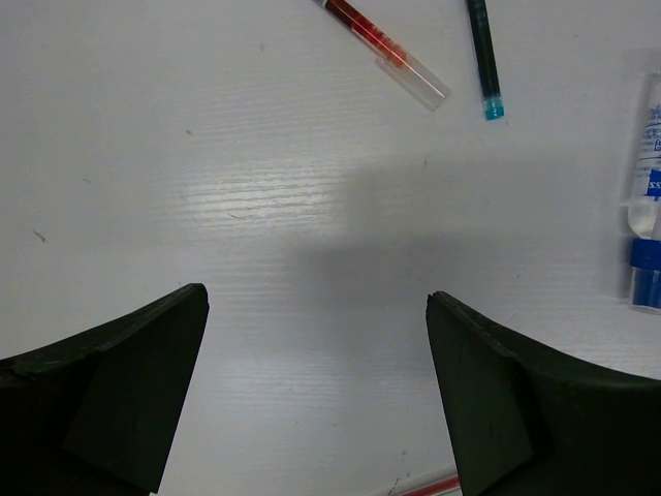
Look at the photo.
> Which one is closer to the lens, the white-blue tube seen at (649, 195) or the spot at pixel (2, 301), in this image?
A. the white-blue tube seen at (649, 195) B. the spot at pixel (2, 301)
A. the white-blue tube seen at (649, 195)
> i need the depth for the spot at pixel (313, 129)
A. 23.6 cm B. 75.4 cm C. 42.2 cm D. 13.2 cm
A. 23.6 cm
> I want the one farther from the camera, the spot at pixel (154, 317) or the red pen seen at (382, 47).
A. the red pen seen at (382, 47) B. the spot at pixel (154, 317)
A. the red pen seen at (382, 47)
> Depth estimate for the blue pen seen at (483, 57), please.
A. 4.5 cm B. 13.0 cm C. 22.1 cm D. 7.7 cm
C. 22.1 cm
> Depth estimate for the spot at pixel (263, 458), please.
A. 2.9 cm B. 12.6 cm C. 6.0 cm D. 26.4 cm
D. 26.4 cm
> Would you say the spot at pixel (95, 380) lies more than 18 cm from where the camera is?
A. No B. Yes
A. No
